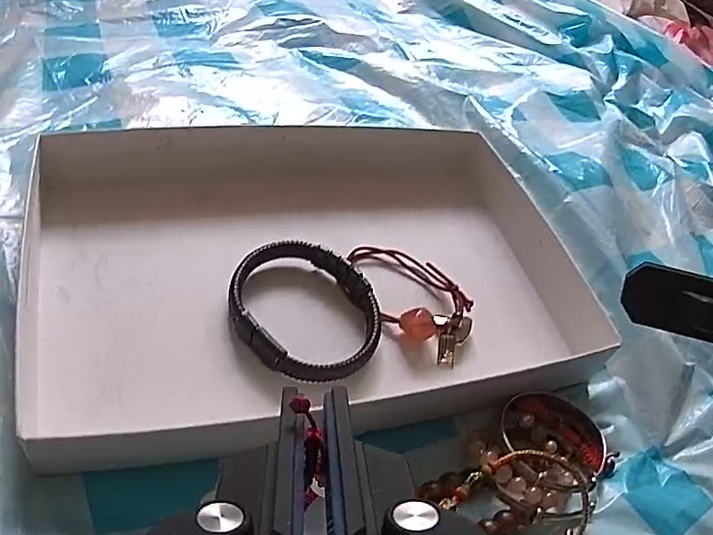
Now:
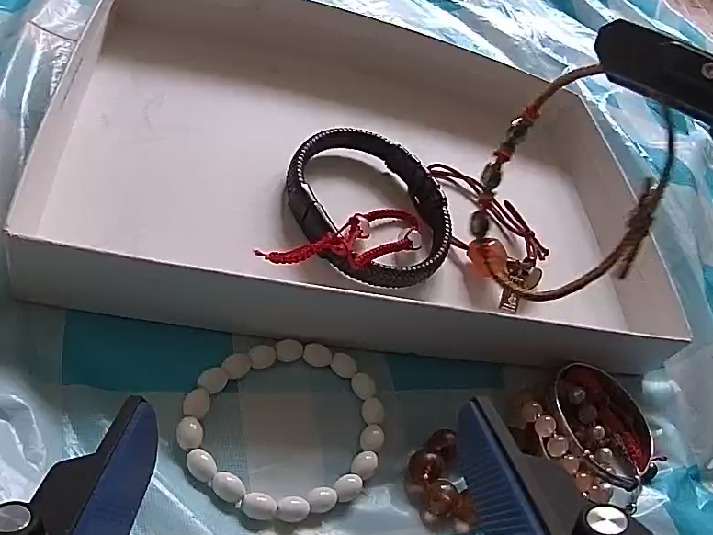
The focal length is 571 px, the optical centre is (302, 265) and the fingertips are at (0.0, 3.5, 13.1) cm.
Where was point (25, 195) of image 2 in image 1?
[22, 397]
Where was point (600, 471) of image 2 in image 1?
[552, 484]
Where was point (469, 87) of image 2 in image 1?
[377, 160]
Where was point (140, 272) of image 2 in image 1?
[131, 441]
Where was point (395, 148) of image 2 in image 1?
[317, 249]
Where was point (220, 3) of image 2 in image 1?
[134, 149]
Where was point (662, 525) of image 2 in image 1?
[624, 513]
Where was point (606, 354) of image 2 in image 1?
[545, 380]
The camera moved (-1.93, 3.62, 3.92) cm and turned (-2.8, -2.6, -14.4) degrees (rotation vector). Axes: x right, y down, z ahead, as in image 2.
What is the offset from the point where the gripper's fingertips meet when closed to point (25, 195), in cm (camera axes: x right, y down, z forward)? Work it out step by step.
Match in image 1: (22, 397)
Lens distortion: too large to triangulate
Depth ≈ 16.8 cm
Right of the camera ≈ -9.0 cm
Down from the camera ≈ -2.3 cm
From the fingertips = (right, down, depth) - fingertips = (-9.0, -2.3, 16.8) - (0.0, 3.5, 13.1) = (-9.0, -5.8, 3.7) cm
Is that point where the fingertips would close? no
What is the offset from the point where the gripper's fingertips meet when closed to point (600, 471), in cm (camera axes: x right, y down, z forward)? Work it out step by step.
Match in image 1: (552, 484)
Lens distortion: too large to triangulate
Depth ≈ 19.2 cm
Right of the camera ≈ 11.7 cm
Down from the camera ≈ 8.1 cm
From the fingertips = (right, down, depth) - fingertips = (11.7, 8.1, 19.2) - (0.0, 3.5, 13.1) = (11.7, 4.6, 6.1) cm
Is that point where the fingertips would close? no
